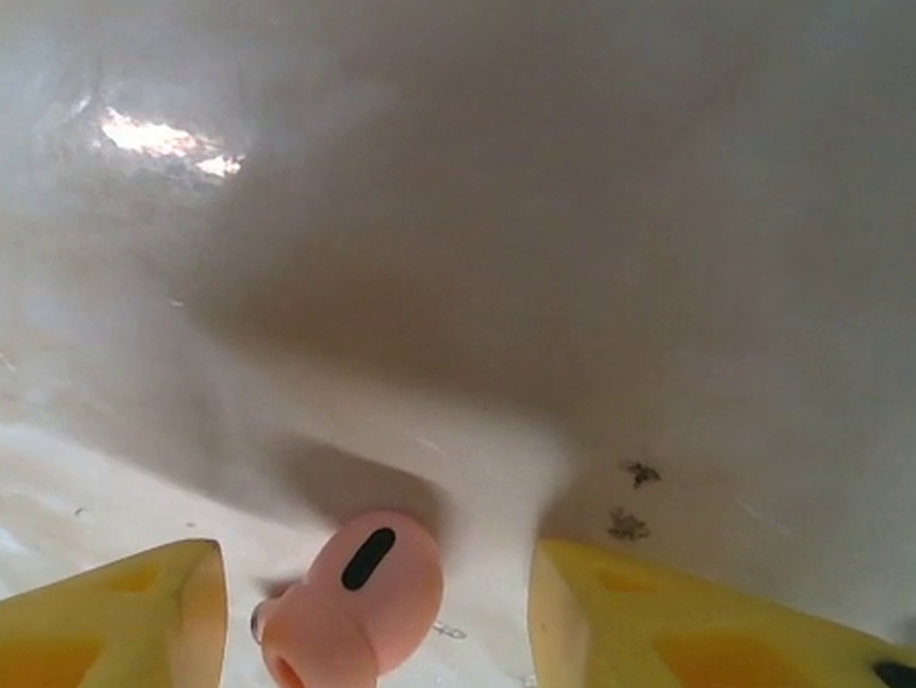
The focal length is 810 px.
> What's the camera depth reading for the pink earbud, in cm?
8.4 cm
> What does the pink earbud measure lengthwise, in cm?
2.3 cm
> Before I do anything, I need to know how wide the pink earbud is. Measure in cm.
1.4 cm
